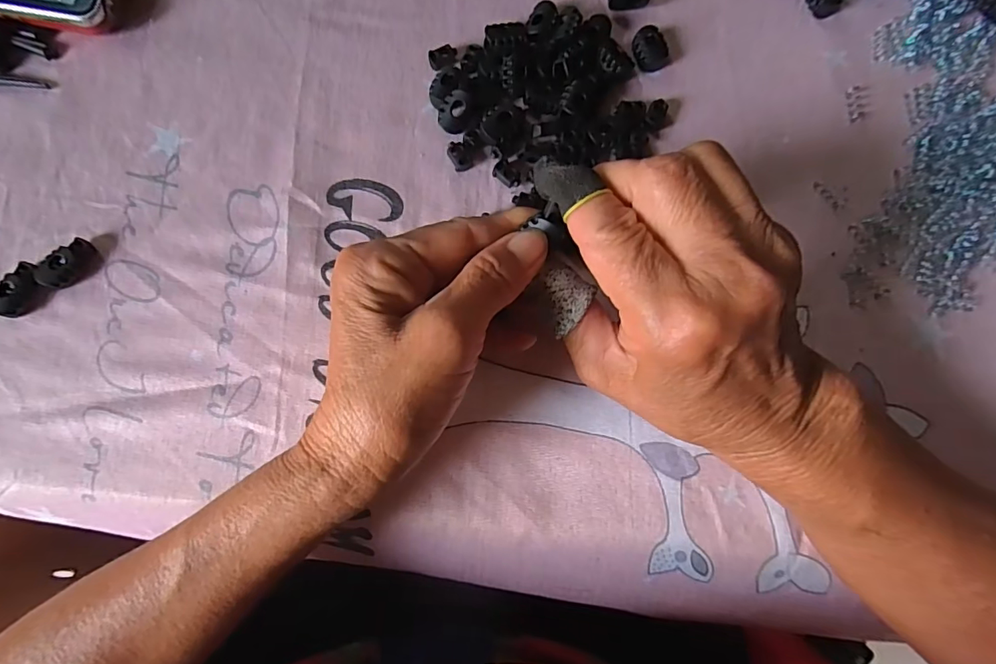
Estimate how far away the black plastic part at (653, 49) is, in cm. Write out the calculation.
Edge pixels: (650, 25), (650, 73)
Physical span ≈ 2.7 cm
Apparent span = 73 - 25 = 48 px
Focal length ≈ 480 px
Distance = focal length * physical span / apparent span = 480 * 2.7 / 48 = 27.0 cm
